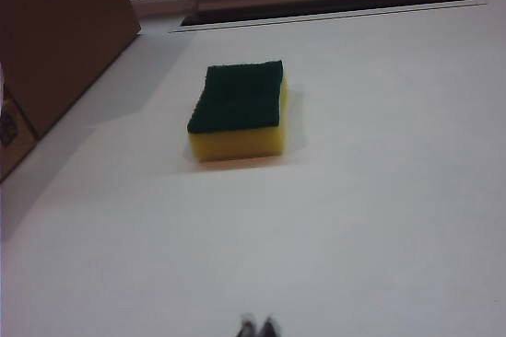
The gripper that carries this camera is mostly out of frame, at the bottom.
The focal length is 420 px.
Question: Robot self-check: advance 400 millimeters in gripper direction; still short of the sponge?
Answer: No

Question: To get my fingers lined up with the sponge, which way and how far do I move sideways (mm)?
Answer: Left: 44 millimeters

